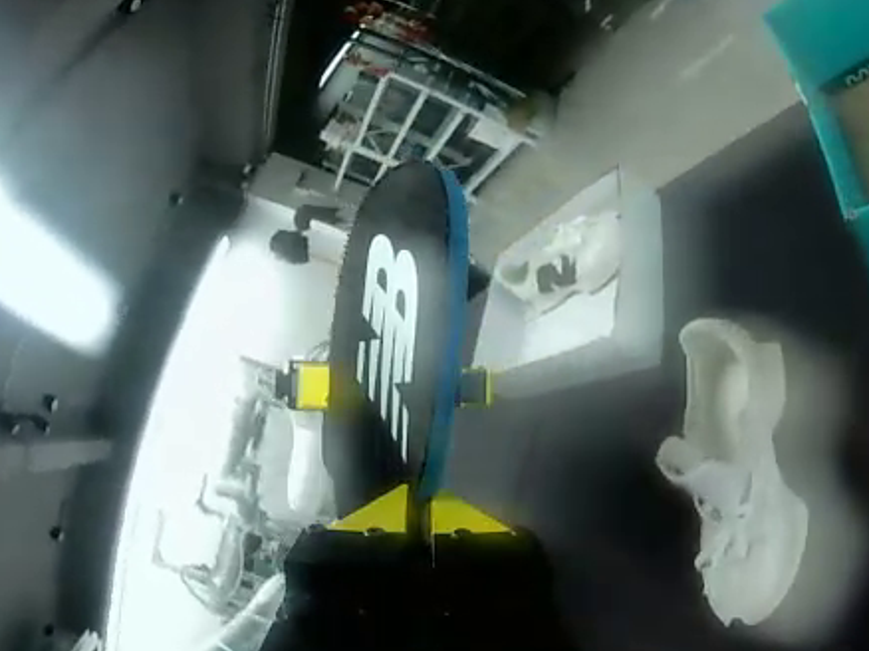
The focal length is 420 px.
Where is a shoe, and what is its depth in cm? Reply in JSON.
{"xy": [578, 260], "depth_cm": 65.1}
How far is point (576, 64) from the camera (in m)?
2.979
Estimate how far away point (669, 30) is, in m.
1.776
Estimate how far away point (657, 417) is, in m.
0.457
